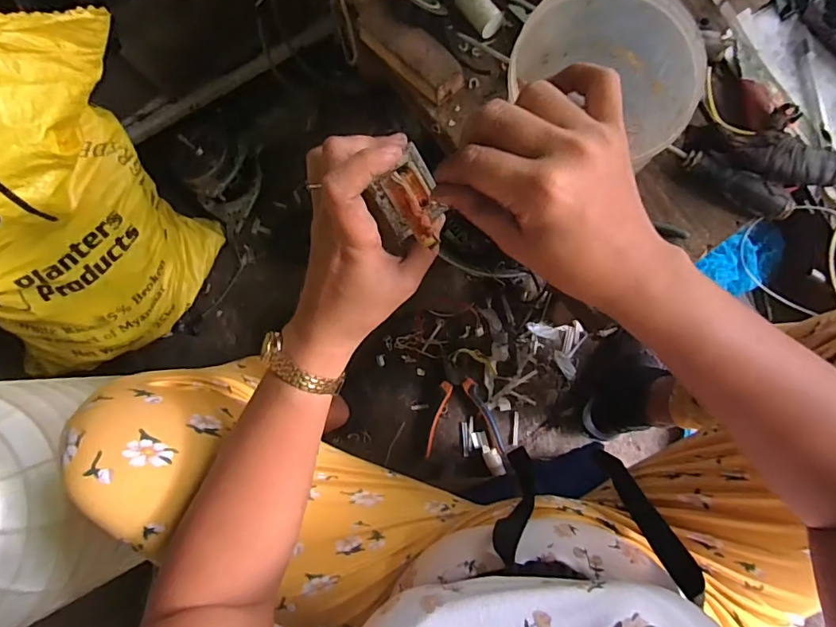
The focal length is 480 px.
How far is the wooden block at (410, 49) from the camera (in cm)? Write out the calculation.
Opposite edges: (361, 8), (457, 92)
Actual size across the line of sight ≈ 14.0 cm
Apparent size = √((457 - 361)² + (92 - 8)²) = 128 px
Depth = focal length · actual size / apparent size = 480 · 14.0 / 128 = 52.5 cm
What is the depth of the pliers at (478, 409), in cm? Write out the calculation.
Opposite edges: (447, 368), (507, 468)
Actual size across the line of sight ≈ 19.4 cm
Apparent size = √((507 - 447)² + (468 - 368)²) = 117 px
Depth = focal length · actual size / apparent size = 480 · 19.4 / 117 = 79.6 cm
